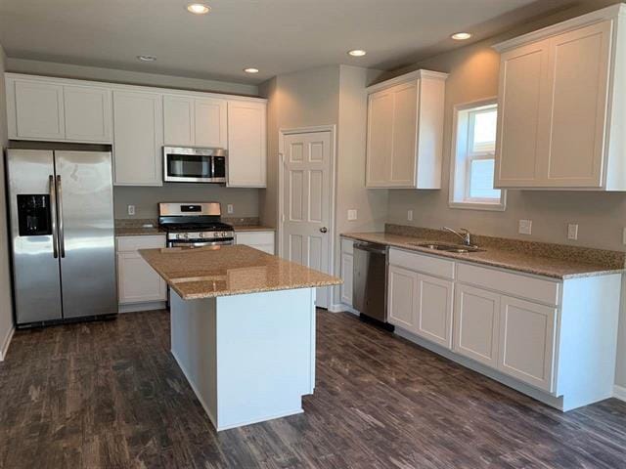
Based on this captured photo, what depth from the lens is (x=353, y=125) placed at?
5.05 meters

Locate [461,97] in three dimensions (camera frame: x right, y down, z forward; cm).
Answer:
(140, -130, 425)

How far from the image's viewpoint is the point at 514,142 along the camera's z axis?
3.39 m

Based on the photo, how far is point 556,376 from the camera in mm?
2852

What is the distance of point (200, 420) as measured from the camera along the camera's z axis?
2770 millimetres

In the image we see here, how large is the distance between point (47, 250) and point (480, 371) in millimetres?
4124

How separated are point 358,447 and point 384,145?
3.21 metres

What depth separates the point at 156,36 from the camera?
4.07m

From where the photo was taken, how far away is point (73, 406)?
2.92 m

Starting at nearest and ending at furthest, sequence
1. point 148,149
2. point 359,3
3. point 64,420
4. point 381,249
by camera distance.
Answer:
1. point 64,420
2. point 359,3
3. point 381,249
4. point 148,149

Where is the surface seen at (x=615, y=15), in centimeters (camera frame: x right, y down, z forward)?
(183, -132, 272)

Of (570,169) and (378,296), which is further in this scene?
(378,296)

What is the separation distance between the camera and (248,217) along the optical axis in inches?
245

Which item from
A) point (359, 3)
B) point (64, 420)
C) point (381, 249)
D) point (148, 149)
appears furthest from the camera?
point (148, 149)

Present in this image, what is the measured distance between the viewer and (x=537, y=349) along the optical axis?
295 centimetres

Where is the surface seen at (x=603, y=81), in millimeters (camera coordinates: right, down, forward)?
(1798, -946, 2789)

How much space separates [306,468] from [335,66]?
13.3ft

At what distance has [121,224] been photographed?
5473 mm

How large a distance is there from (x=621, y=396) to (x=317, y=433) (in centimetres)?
213

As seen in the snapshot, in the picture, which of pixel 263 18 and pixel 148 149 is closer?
pixel 263 18

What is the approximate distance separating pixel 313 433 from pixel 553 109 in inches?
104

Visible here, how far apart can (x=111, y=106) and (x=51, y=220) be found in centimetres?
148

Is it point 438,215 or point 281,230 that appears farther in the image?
point 281,230
